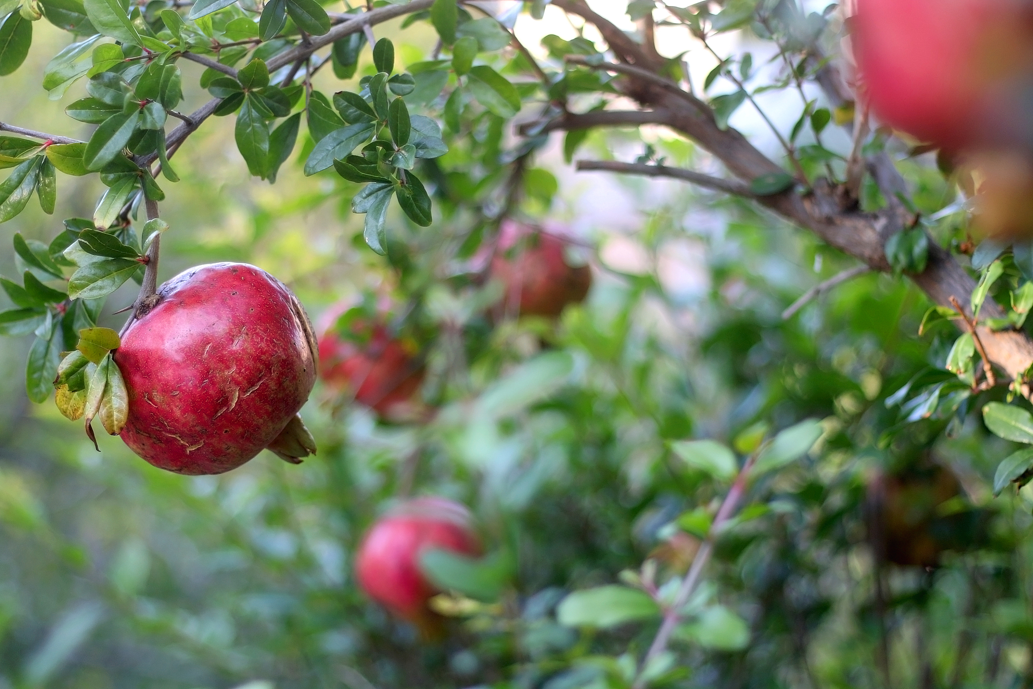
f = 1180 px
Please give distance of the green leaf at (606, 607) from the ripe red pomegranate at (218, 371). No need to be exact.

262 millimetres

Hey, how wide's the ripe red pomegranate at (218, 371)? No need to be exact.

80 millimetres

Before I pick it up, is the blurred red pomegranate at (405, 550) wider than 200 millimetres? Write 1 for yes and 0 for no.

0

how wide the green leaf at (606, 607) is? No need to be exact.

22 millimetres

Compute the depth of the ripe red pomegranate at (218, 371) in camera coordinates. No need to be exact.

427 millimetres

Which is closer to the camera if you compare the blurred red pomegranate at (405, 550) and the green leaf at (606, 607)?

The green leaf

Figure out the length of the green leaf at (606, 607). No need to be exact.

52 millimetres

